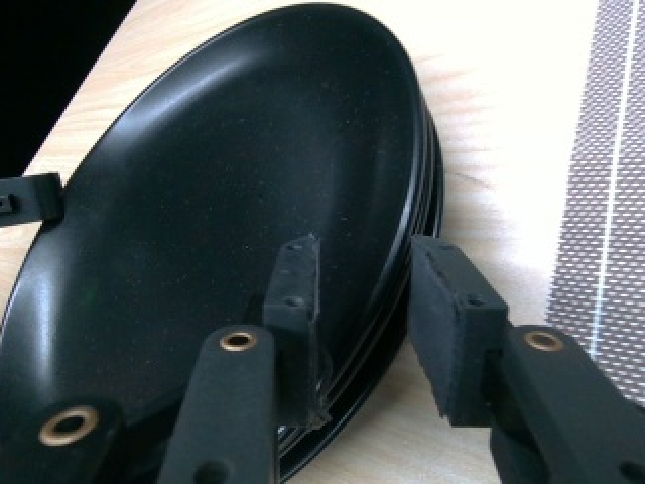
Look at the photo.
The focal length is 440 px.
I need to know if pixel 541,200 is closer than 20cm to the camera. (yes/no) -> Yes.
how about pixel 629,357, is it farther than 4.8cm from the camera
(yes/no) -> Yes.
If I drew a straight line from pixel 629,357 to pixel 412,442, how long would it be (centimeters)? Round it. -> Close to 6cm.
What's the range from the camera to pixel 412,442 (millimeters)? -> It's 131mm away.
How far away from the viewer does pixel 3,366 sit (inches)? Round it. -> About 8in.
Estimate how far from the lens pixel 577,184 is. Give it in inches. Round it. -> I'd say 5in.
